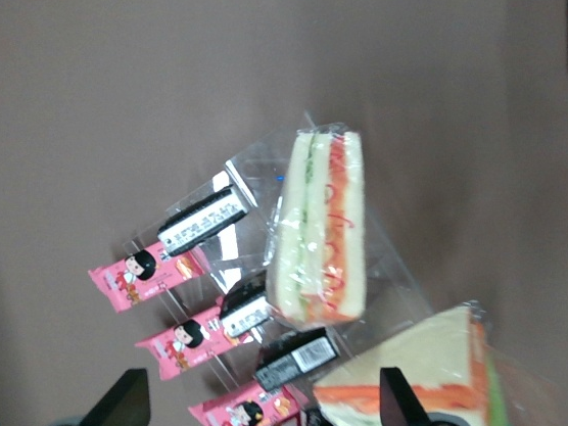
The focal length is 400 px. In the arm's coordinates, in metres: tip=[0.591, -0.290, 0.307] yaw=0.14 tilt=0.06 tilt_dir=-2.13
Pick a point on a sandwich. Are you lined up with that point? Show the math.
Sandwich: at (321, 228)
Spot straight below the gripper: (278, 317)
Gap right in the image ≈ 0.025 m
Gap up in the image ≈ 0.045 m
Image right, in the arm's axes = (cos(yaw), sin(yaw)) = (cos(0.14), sin(0.14)) = (0.990, 0.140)
Image up, in the arm's axes = (-sin(yaw), cos(yaw)) = (-0.140, 0.990)
Move = gap right * image right + gap up * image up = 0.025 * (0.990, 0.140) + 0.045 * (-0.140, 0.990) = (0.018, 0.048) m
Goal = tip + move = (0.591, -0.290) + (0.018, 0.048) = (0.609, -0.242) m
Distance to move = sqrt(0.018^2 + 0.048^2) = 0.051 m
Lined up (within 0.02 m)? 0.051 >= 0.02, so no
